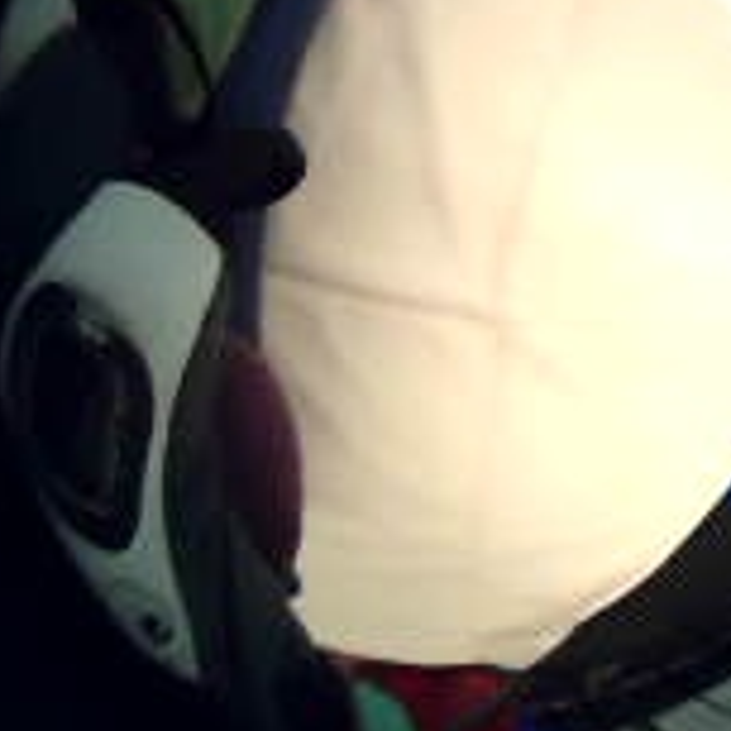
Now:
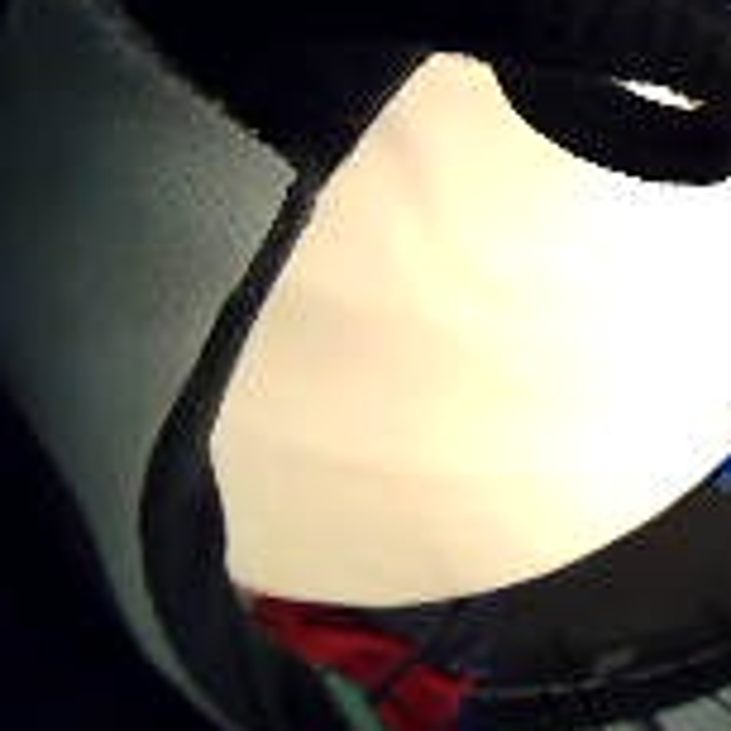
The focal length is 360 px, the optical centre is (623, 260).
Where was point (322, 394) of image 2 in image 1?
[509, 531]
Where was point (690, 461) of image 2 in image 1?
[690, 517]
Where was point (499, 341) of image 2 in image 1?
[604, 483]
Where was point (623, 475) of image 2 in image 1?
[657, 531]
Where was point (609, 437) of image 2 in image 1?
[651, 514]
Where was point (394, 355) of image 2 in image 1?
[553, 503]
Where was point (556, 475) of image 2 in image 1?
[624, 538]
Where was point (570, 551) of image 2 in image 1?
[627, 578]
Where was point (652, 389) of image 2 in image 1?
[673, 487]
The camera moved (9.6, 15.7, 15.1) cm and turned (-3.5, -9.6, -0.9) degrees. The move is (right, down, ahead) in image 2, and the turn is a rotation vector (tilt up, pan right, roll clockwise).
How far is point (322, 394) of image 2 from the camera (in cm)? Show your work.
Same point in image 1: (509, 531)
Lens distortion: too large to triangulate
Depth by eye ~ 14.4 cm
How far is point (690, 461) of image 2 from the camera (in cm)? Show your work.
Same point in image 1: (690, 517)
Lens distortion: too large to triangulate
Depth by eye ~ 23.5 cm
